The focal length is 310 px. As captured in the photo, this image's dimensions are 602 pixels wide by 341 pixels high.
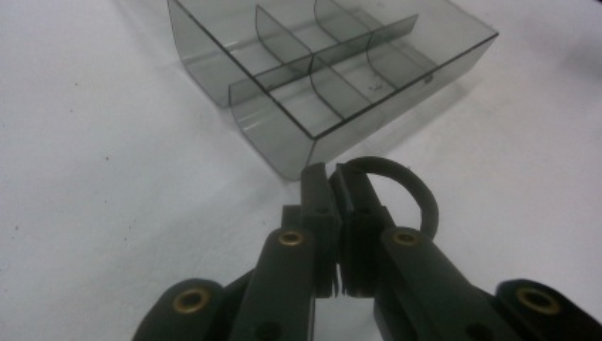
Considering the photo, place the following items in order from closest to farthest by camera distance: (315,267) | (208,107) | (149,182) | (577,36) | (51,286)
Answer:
(315,267)
(51,286)
(149,182)
(208,107)
(577,36)

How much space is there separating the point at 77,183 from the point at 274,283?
13.0 cm

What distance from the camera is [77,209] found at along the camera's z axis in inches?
5.34

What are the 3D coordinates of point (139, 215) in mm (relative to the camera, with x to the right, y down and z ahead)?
(-74, 20, 140)

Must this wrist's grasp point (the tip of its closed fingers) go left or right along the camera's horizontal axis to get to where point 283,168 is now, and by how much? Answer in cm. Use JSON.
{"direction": "left", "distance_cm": 1.9}

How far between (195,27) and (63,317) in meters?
0.138

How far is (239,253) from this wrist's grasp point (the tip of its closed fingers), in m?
0.055

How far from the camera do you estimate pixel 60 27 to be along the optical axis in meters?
0.195

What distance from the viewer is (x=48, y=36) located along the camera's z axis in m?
0.189

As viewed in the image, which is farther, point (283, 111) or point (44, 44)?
point (44, 44)

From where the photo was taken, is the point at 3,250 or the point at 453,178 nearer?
the point at 3,250

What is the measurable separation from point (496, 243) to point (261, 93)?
150 millimetres

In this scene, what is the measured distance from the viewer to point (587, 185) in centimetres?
21.0

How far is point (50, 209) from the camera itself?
13.3 centimetres

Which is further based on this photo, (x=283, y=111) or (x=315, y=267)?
(x=283, y=111)

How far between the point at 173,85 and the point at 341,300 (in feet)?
0.503

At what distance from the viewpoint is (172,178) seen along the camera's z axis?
15.3cm

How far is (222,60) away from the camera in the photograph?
0.150 m

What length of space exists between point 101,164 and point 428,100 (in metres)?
0.214

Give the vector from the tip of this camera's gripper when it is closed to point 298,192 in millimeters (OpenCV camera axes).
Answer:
(-11, 4, 49)

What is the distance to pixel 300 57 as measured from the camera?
0.184 metres

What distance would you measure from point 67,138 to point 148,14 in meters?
0.116

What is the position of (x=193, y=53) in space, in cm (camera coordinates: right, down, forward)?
(-6.0, -6.6, 17.2)

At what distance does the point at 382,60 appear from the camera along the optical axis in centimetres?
23.9

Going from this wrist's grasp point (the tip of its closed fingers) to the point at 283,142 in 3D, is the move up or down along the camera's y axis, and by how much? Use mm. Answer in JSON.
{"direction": "up", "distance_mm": 21}

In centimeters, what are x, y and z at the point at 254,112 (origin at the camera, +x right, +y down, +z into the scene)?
(-2.3, -2.8, 15.1)

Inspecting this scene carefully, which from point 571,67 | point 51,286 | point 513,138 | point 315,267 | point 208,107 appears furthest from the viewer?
point 571,67
